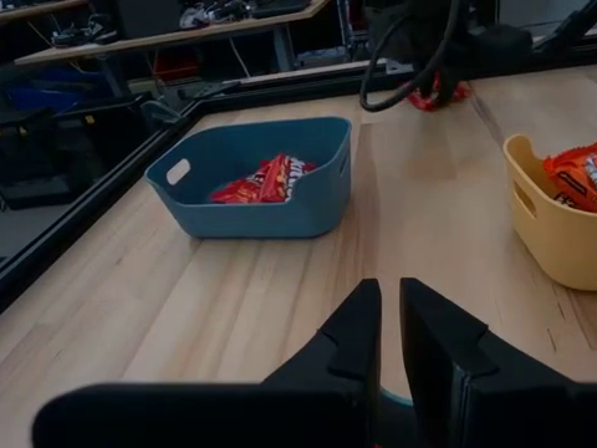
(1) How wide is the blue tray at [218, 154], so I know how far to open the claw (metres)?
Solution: roughly 0.156 metres
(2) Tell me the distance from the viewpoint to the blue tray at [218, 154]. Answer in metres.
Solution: roughly 0.376 metres
